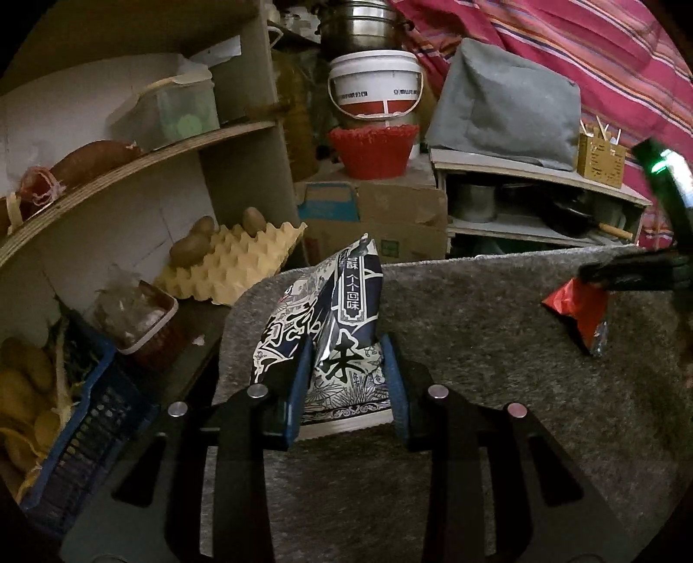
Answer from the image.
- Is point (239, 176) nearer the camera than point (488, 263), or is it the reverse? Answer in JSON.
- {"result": "point (488, 263)"}
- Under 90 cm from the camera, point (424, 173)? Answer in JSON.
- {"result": true}
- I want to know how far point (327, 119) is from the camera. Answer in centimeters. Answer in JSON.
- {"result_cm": 79.1}
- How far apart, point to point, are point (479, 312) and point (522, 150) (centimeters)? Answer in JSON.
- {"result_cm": 65.1}
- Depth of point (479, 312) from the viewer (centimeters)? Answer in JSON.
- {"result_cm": 24.3}
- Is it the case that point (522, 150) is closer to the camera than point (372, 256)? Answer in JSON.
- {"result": false}
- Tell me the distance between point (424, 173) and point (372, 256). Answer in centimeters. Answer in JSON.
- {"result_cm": 59.5}
